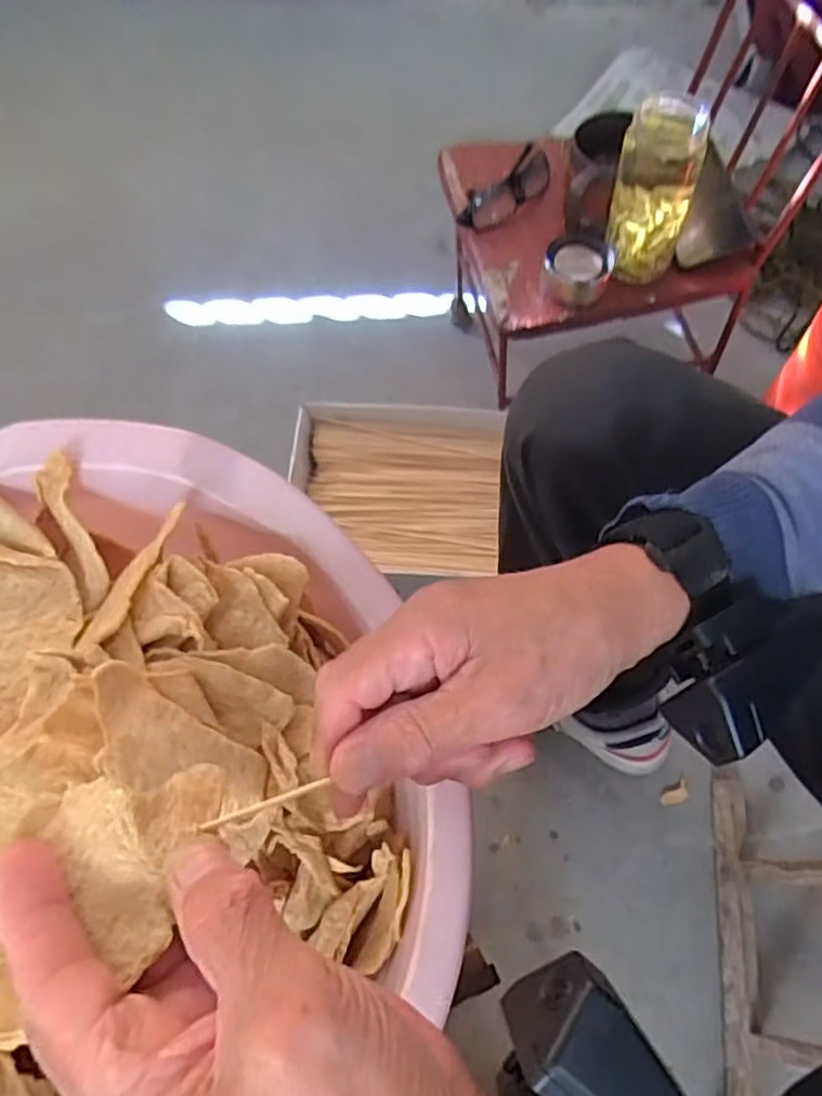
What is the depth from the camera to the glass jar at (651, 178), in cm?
68.4
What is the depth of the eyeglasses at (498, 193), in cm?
76.0
